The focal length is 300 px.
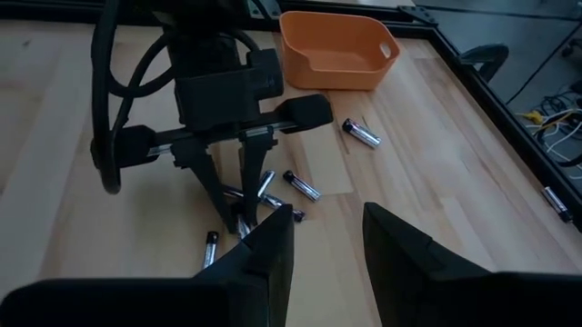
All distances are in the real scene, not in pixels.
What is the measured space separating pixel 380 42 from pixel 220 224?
13.57 inches

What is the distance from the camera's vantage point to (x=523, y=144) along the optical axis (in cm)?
38.9

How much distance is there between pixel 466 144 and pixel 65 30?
0.557m

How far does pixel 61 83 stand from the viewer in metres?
0.338

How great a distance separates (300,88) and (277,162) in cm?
13.0

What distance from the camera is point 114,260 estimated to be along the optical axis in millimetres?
236

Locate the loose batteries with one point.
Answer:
(273,202)

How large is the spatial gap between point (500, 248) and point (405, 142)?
0.153m

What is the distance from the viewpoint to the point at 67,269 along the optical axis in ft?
0.744

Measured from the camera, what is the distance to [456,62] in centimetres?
48.4

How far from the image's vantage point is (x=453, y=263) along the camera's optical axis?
0.062 metres

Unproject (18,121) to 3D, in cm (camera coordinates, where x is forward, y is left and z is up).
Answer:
(29.8, 27.8, 4.5)

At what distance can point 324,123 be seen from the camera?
0.836 ft

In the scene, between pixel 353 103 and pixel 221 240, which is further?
pixel 353 103

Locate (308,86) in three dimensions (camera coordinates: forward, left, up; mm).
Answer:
(396, -21, 105)

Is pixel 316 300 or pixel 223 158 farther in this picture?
pixel 223 158

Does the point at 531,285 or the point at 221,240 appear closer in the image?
the point at 531,285

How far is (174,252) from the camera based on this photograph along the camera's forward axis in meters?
0.247
